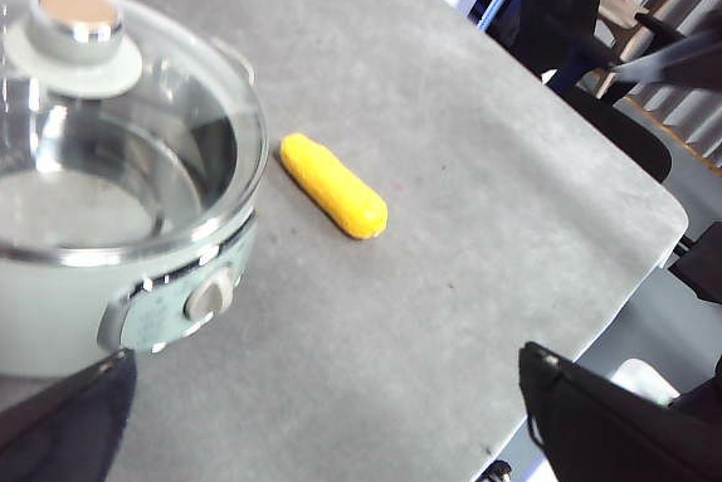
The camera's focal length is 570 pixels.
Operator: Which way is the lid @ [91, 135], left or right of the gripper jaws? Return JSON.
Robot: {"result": "left"}
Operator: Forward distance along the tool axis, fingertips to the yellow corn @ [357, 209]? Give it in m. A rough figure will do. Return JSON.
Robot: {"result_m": 0.40}
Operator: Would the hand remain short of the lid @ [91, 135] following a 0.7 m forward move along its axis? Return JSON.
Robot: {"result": false}
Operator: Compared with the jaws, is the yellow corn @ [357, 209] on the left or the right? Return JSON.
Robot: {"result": "right"}
